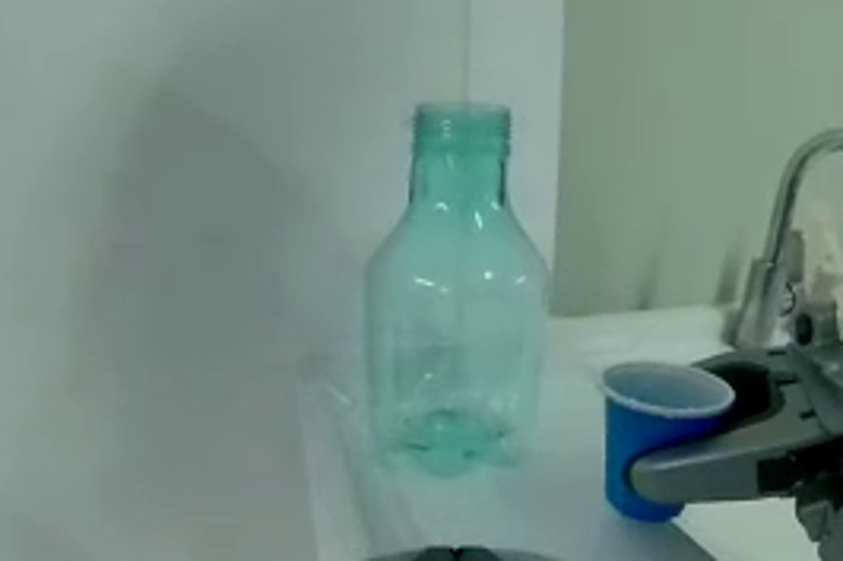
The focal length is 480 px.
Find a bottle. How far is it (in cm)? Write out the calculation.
Location: (461, 283)
Edge pixels: (369, 290), (546, 290)
Span in the image = 546 - 369 = 177 px
Real span ≈ 11.6 cm
Distance = focal length × real span / span in the image = 480 × 11.6 / 177 = 31.5 cm
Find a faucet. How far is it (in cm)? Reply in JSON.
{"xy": [778, 270], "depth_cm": 47.6}
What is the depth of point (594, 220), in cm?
61.5
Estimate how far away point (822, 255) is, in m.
0.538
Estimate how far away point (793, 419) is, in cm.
19.4
